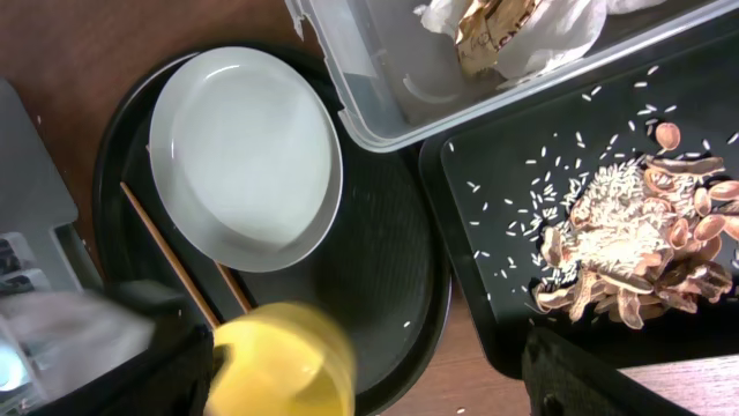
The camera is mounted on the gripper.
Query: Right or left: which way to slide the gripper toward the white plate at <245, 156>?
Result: Left
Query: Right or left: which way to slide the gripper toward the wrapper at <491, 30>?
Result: Right
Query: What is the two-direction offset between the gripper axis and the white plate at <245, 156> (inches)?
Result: Left by 4.3 inches; down by 1.0 inches
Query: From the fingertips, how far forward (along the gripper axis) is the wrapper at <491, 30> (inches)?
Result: 7.3 inches
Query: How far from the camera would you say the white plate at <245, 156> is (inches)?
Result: 13.0 inches
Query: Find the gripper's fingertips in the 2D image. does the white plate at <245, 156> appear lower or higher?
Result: Higher
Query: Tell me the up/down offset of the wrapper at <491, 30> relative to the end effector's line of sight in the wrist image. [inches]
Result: Up by 2.9 inches
